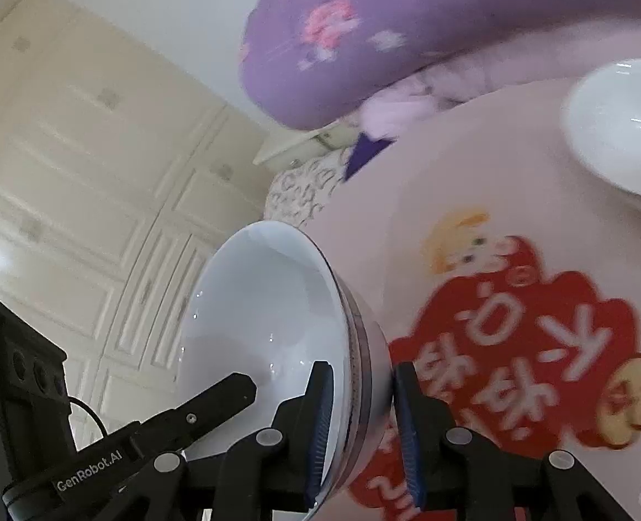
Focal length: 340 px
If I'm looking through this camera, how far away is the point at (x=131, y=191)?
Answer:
Close to 1616 mm.
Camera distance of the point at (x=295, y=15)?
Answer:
493 mm from the camera.
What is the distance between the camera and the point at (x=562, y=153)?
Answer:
The camera is 203 mm from the point at (x=562, y=153).
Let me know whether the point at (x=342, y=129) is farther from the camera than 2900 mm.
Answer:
No.
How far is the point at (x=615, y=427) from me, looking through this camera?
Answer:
107 mm.
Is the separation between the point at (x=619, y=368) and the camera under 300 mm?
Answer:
Yes.
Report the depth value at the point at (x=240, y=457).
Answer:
Roughly 70 mm from the viewpoint.
